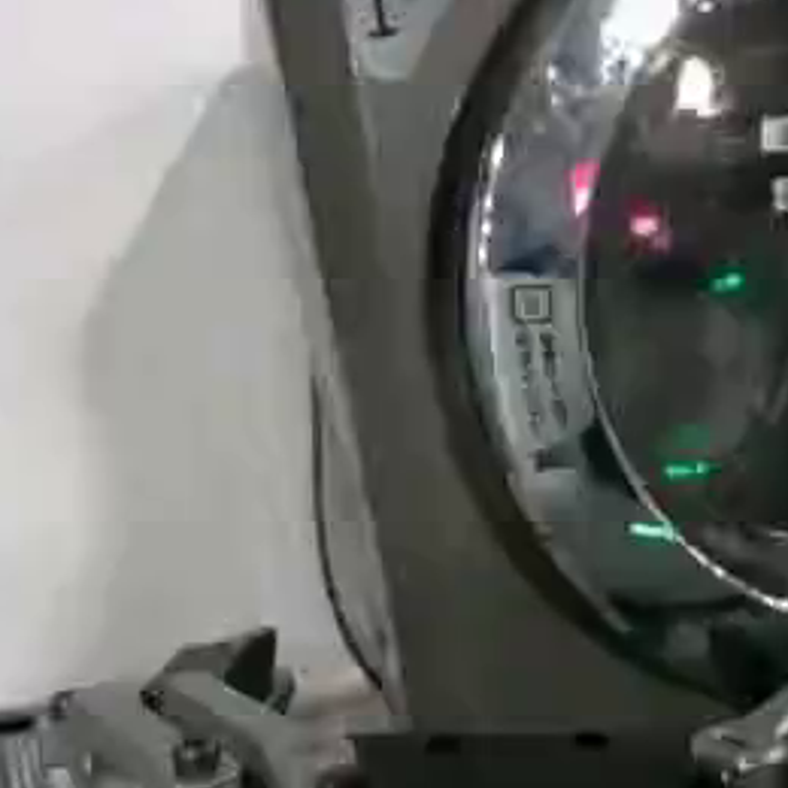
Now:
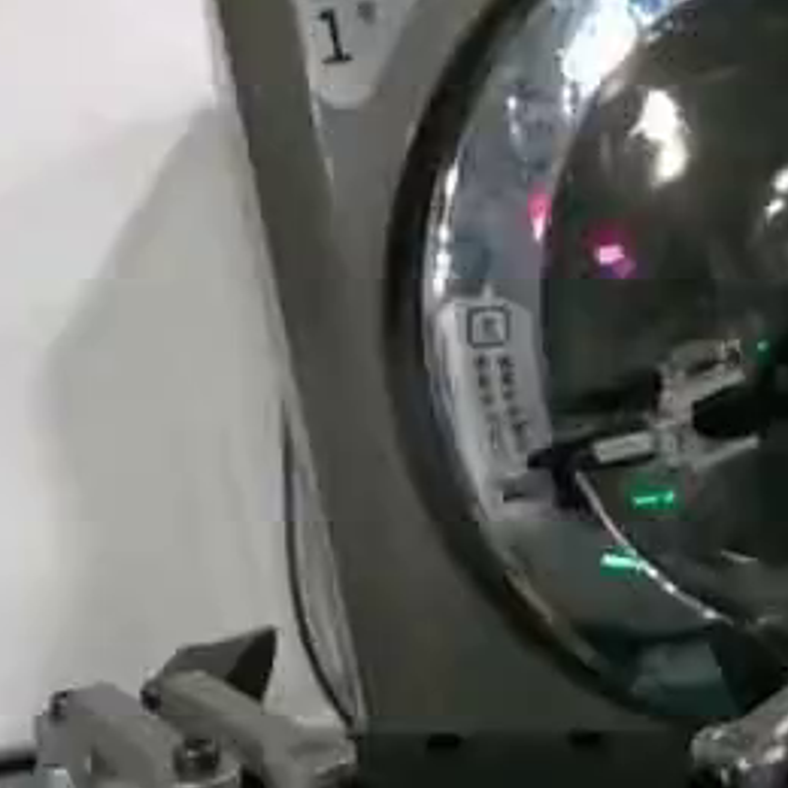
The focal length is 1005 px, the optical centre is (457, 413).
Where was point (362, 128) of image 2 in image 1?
[407, 102]
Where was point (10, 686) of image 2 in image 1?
[45, 644]
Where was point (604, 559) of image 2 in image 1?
[635, 528]
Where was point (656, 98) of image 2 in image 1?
[700, 73]
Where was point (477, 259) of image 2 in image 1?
[520, 231]
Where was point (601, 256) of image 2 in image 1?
[641, 227]
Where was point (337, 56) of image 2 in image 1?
[383, 29]
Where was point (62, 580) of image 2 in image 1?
[95, 541]
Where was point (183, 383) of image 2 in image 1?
[213, 348]
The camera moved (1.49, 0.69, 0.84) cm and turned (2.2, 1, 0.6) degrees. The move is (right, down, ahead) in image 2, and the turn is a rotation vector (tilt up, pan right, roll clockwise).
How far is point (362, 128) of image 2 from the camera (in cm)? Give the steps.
In image 1: (407, 102)
Lens distortion: small
Corrected for the turn = (407, 102) rotated by (-2.2, -1, -0.6) degrees = (387, 144)
Disparity in x = 387 - 362 = 25 px
Pixels from centre = 387 - 457 = -70 px
Depth = (focal length · move right - pixels from centre · move ahead) / disparity = (1005 · 1.49 - (-70) · 0.84) / 25 = (1497.45 - (-58.8)) / 25 = 1556.25 / 25 = 62.2 cm
